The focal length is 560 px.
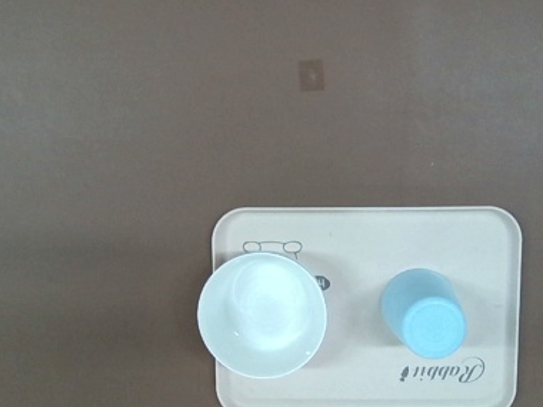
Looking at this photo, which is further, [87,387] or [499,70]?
[87,387]

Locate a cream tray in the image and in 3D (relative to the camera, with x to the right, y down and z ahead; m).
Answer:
(362,236), at (0.091, 0.033, 0.552)

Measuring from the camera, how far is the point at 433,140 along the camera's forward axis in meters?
0.540

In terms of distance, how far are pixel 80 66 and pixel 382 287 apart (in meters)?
0.374

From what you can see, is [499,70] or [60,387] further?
[60,387]

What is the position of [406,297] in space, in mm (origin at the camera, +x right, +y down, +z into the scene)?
(122, 85, 493)

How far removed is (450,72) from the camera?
1.753ft

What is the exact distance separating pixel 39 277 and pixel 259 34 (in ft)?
1.099

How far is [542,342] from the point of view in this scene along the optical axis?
0.548 metres

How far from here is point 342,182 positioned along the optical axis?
0.550m

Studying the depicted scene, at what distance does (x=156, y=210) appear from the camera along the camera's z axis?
0.567 m

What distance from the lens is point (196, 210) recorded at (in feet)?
1.849

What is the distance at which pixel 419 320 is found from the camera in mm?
468

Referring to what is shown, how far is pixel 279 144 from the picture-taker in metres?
0.552

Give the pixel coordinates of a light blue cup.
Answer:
(426,310)

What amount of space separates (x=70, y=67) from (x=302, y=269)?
1.002 ft

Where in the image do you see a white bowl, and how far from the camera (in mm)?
(262, 317), 549 mm

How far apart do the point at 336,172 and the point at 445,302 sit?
0.166 meters

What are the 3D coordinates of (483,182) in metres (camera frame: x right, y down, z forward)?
(0.210, -0.021, 0.540)
